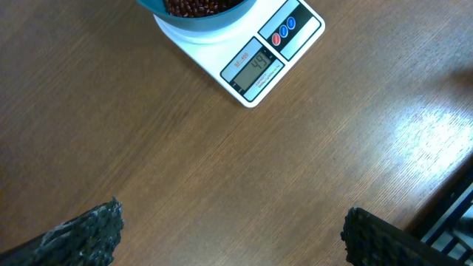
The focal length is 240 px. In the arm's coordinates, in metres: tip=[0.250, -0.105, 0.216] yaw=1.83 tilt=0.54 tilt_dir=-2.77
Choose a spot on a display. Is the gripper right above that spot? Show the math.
Display: at (259, 65)
Where the gripper would land: (247, 172)
Error right in the image ≈ 0.015 m
Error up in the image ≈ 0.138 m
Image right, in the arm's axes = (cos(yaw), sin(yaw)) = (cos(1.83), sin(1.83)) = (-0.256, 0.967)
Image up, in the arm's axes = (-sin(yaw), cos(yaw)) = (-0.967, -0.256)
Move = error right × image right + error up × image up = 0.015 × (-0.256, 0.967) + 0.138 × (-0.967, -0.256) = (-0.137, -0.021) m
Goal = tip + move = (0.250, -0.105) + (-0.137, -0.021) = (0.113, -0.126) m
Length of the move = √((-0.137)² + (-0.021)²) = 0.139 m
Lined up (within 0.02 m)? 0.139 ≥ 0.02, so no
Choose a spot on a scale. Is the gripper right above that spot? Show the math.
Scale: at (247, 52)
Where the gripper would land: (247, 172)
Error right in the image ≈ 0.000 m
Error up in the image ≈ 0.154 m
Image right, in the arm's axes = (cos(yaw), sin(yaw)) = (cos(1.83), sin(1.83)) = (-0.256, 0.967)
Image up, in the arm's axes = (-sin(yaw), cos(yaw)) = (-0.967, -0.256)
Move = error right × image right + error up × image up = 0.000 × (-0.256, 0.967) + 0.154 × (-0.967, -0.256) = (-0.149, -0.039) m
Goal = tip + move = (0.250, -0.105) + (-0.149, -0.039) = (0.101, -0.144) m
Length of the move = √((-0.149)² + (-0.039)²) = 0.154 m
Lined up (within 0.02 m)? 0.154 ≥ 0.02, so no
